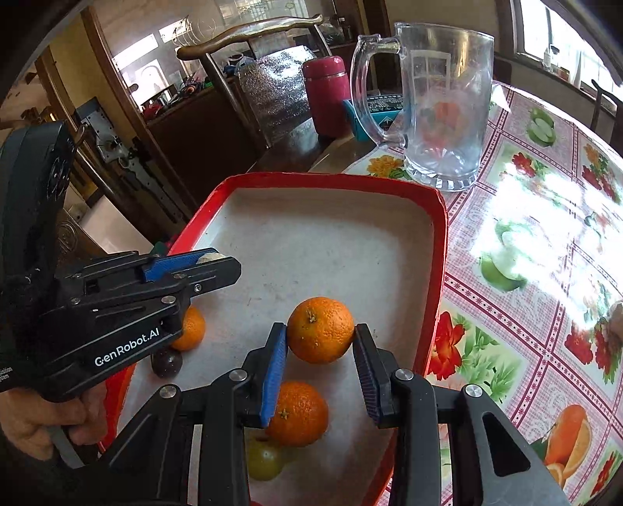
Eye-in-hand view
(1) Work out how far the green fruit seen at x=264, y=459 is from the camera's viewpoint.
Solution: Around 9.0 cm.
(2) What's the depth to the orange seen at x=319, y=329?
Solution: Around 10.8 cm.
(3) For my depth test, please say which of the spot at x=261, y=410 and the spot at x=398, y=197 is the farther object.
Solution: The spot at x=398, y=197.
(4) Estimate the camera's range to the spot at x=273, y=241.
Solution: Around 19.5 cm.
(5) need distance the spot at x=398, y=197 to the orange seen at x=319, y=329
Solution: Around 12.1 cm.
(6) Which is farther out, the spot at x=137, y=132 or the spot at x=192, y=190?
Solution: The spot at x=192, y=190.
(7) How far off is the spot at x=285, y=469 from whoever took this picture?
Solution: Around 10.1 cm.
